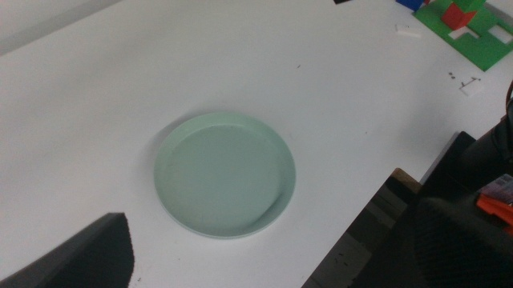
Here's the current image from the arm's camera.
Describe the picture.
A round pale green dish sits on a white table, with colourful blocks at the top right, a dark area beyond the table's edge at the lower right, and dark gripper parts along the bottom.

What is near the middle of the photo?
It is a round, pale green plate or shallow bowl.

Compute the distance along the gripper's forward axis from the finger tips to the pale green bowl at x=224, y=174.
0.354 m

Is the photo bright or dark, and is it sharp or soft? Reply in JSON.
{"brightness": "bright", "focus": "slightly soft"}

